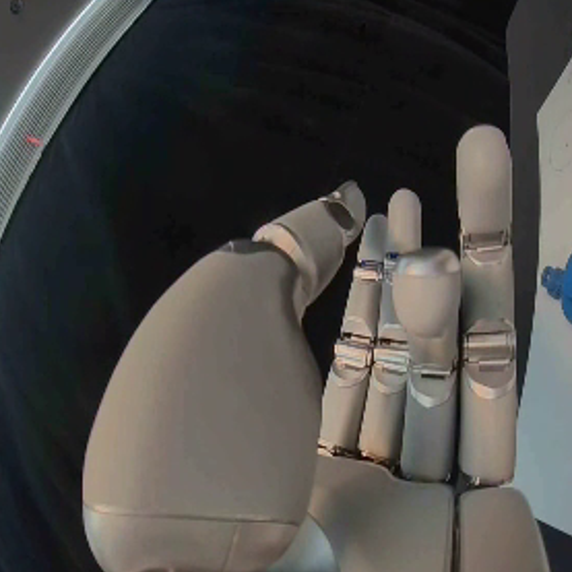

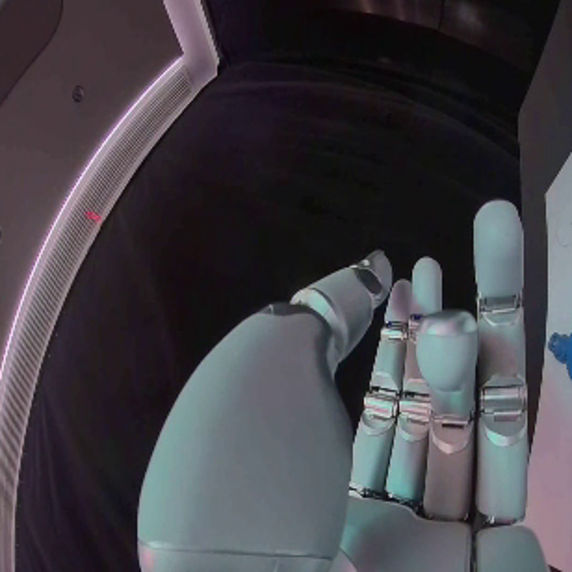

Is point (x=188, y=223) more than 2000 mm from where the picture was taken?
no

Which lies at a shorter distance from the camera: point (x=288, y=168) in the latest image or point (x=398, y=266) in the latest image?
point (x=398, y=266) in the latest image

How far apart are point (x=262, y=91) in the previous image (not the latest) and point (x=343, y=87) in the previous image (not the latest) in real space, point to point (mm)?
235 mm

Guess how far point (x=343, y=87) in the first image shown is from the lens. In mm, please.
726 mm

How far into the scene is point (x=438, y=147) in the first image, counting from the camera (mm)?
640 mm

